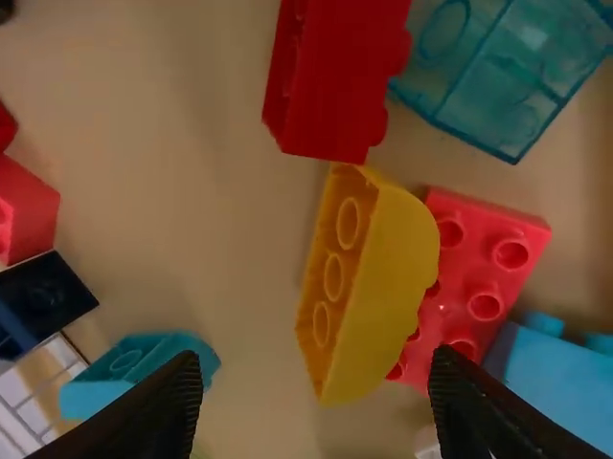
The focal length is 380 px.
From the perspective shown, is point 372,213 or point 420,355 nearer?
point 372,213

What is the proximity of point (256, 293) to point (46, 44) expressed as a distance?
4.53 inches

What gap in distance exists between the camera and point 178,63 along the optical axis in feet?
0.383

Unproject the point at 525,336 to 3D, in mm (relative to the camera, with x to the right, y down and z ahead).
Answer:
(53, 26, 93)

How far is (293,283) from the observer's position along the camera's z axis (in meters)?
0.133

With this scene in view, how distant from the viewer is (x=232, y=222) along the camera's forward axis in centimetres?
13.2

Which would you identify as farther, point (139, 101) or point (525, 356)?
point (139, 101)

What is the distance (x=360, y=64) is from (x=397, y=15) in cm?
1.1

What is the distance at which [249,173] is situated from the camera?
0.123m

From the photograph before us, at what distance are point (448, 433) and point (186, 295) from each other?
0.110 meters

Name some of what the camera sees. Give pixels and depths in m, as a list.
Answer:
- red block (340,82): 0.074 m
- tilted yellow block (374,292): 0.085 m

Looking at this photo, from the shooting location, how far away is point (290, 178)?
0.119 meters

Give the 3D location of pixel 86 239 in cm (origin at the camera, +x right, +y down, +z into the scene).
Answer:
(-9.9, 0.3, 16.1)

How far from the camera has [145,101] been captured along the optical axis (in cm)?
12.6

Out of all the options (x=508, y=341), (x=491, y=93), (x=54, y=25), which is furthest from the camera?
(x=54, y=25)

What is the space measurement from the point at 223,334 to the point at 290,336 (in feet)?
0.101

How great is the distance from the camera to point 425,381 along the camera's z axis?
0.114 metres

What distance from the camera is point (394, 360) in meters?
0.097
